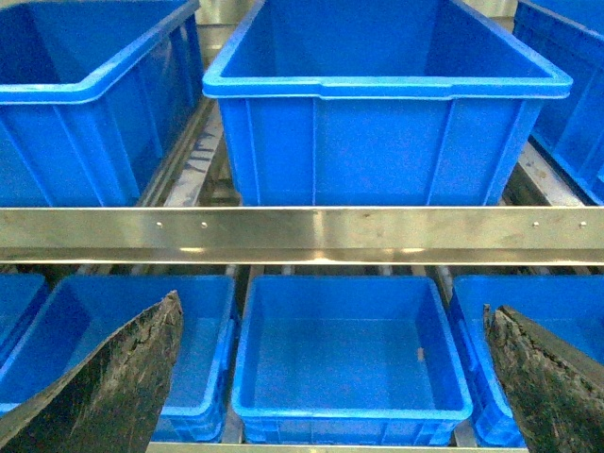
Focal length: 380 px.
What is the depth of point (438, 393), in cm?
75.5
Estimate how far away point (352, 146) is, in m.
0.404
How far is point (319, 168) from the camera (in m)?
0.422
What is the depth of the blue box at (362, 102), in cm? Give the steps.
Real span ≈ 32.6 cm
Edges: (219, 102), (543, 102)
Apparent span = 543 - 219 = 324 px
Distance = focal length * real span / apparent span = 380 * 32.6 / 324 = 38.2 cm
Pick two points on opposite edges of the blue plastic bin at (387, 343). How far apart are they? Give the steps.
Real span ≈ 42.8 cm
Edges: (237, 359), (459, 361)
Apparent span = sqrt((459 - 237)^2 + (361 - 359)^2) = 222 px
